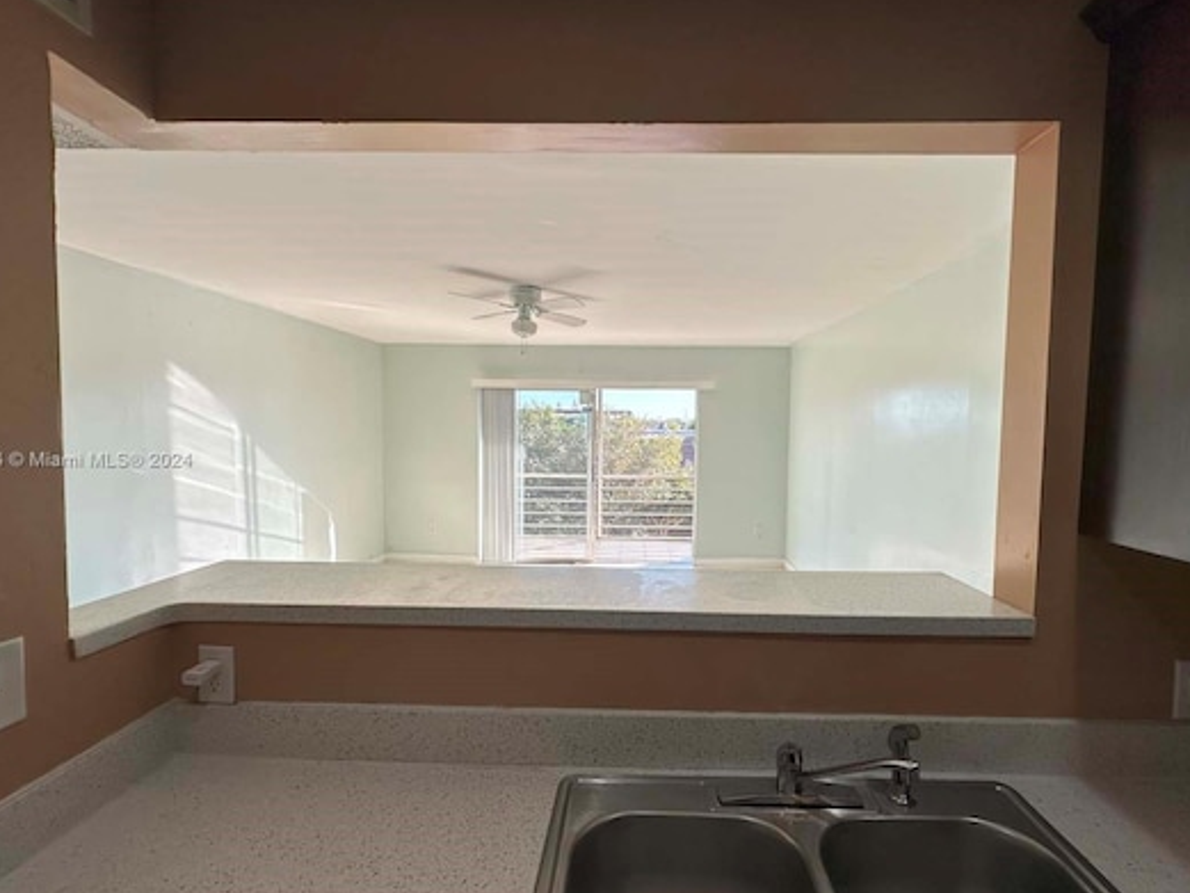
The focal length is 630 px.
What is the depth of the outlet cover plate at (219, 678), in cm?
116.9
